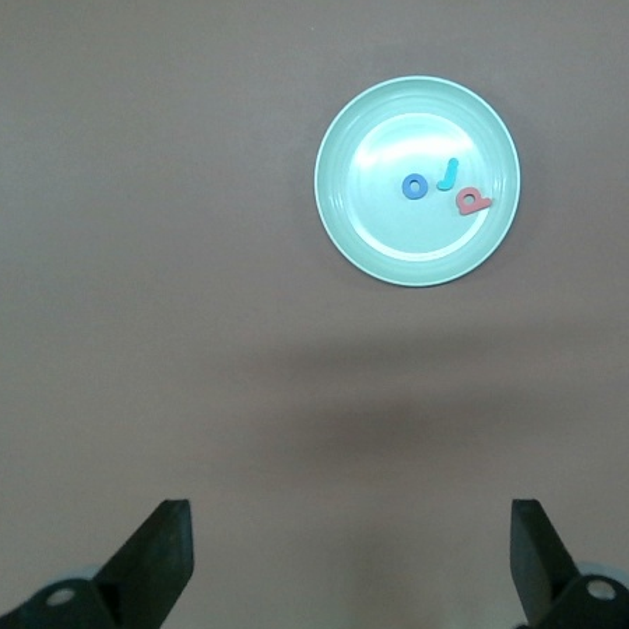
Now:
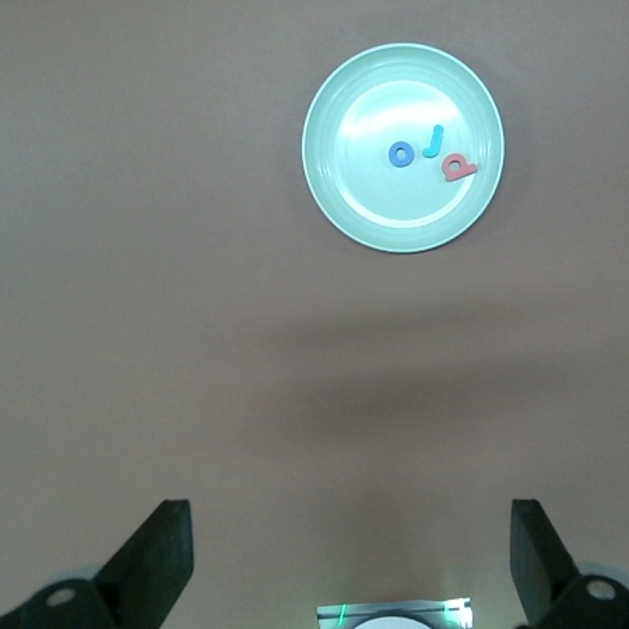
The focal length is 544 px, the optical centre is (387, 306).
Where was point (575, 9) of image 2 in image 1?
[592, 47]
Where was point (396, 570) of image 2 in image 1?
[397, 618]
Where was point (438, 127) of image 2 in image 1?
[453, 161]
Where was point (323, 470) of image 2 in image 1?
[324, 509]
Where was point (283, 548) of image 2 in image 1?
[279, 591]
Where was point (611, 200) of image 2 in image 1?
[627, 238]
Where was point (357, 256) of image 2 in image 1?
[366, 288]
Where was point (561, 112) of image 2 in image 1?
[577, 149]
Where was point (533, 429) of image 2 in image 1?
[543, 472]
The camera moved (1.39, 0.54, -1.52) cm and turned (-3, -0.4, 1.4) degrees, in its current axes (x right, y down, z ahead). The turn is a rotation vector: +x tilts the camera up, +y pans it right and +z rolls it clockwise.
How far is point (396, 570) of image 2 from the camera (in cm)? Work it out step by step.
In image 1: (397, 618)
Lens distortion: small
With the camera's turn undone = (397, 618) rotated by (3, 0.4, -1.4) degrees = (408, 581)
Parallax in x = 408 − 396 = 12 px
Pixels from centre = 408 − 387 = 21 px
Depth = (focal length × move right − pixels from centre × move ahead) / parallax = (544 × 1.39 − 21 × (-1.52)) / 12 = (756.16 − (-31.92)) / 12 = 788.08 / 12 = 65.7 cm
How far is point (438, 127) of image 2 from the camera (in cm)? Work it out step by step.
In image 1: (453, 161)
Lens distortion: small
With the camera's turn undone = (453, 161) rotated by (3, 0.4, -1.4) degrees = (454, 128)
Parallax in x = 454 − 438 = 16 px
Pixels from centre = 454 − 387 = 67 px
Depth = (focal length × move right − pixels from centre × move ahead) / parallax = (544 × 1.39 − 67 × (-1.52)) / 16 = (756.16 − (-101.84)) / 16 = 858 / 16 = 53.6 cm
